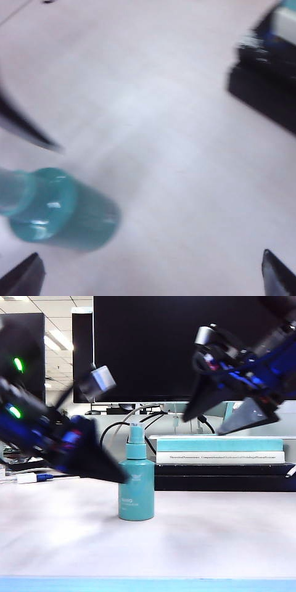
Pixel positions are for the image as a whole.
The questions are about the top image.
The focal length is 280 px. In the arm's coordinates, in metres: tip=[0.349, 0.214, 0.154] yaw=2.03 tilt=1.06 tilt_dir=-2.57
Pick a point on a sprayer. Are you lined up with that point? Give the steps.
Sprayer: at (63, 213)
Going straight down, the gripper lands at: (203, 279)
Error right in the image ≈ -0.077 m
Error up in the image ≈ 0.032 m
Image right, in the arm's axes = (cos(yaw), sin(yaw)) = (cos(2.03), sin(2.03)) = (-0.443, 0.896)
Image up, in the arm's axes = (-sin(yaw), cos(yaw)) = (-0.896, -0.443)
Move = error right × image right + error up × image up = -0.077 × (-0.443, 0.896) + 0.032 × (-0.896, -0.443) = (0.005, -0.083) m
Target = tip + move = (0.349, 0.214) + (0.005, -0.083) = (0.354, 0.131) m
Distance to move = √(0.005² + (-0.083)²) = 0.083 m
Lined up (within 0.02 m)? 0.083 ≥ 0.02, so no
